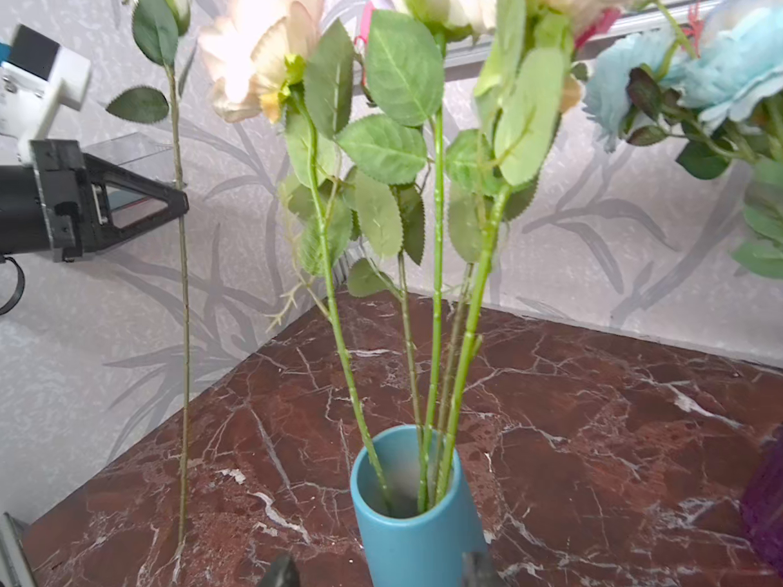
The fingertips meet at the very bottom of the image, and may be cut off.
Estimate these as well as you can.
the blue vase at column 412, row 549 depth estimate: 0.251 metres
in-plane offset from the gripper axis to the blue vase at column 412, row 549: right: 0.025 metres; down: 0.135 metres
